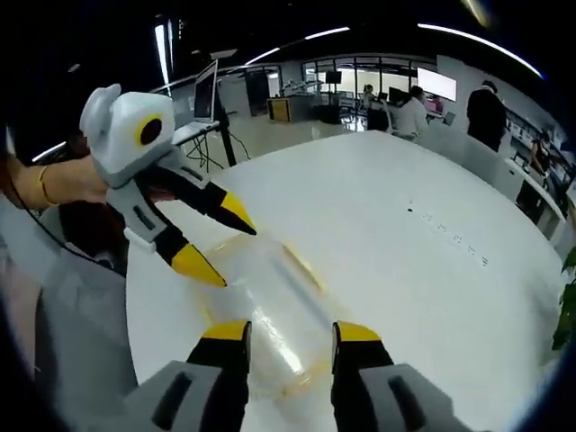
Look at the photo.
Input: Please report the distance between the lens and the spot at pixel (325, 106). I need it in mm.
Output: 3624 mm
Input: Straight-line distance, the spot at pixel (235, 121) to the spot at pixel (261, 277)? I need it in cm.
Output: 580.5 cm
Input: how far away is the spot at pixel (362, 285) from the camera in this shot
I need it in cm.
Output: 24.2 cm
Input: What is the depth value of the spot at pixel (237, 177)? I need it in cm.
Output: 51.7 cm
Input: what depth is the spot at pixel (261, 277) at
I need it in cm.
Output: 26.8 cm
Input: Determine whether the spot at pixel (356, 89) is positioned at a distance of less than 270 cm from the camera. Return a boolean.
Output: false
